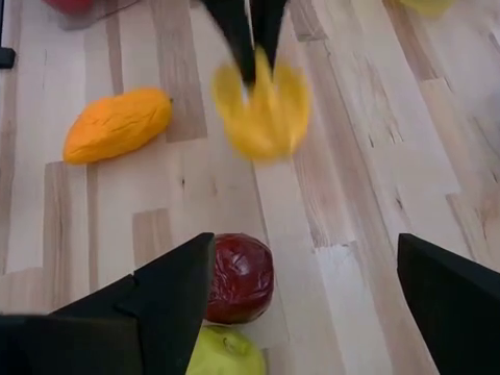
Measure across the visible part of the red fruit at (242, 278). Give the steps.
Actual size ≈ 6.8 cm
Edge pixels: (237, 323), (247, 237)
Apparent size = √((247 − 237)² + (323 − 237)²) = 87 px
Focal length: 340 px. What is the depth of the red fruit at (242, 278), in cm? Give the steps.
Depth = focal length × actual size / apparent size = 340 × 6.8 / 87 = 26.6 cm
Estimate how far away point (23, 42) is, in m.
0.415
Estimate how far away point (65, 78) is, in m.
0.400
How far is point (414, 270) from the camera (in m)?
0.094
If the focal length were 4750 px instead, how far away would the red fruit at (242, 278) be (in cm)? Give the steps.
Depth = focal length × actual size / apparent size = 4750 × 6.8 / 87 = 371.3 cm
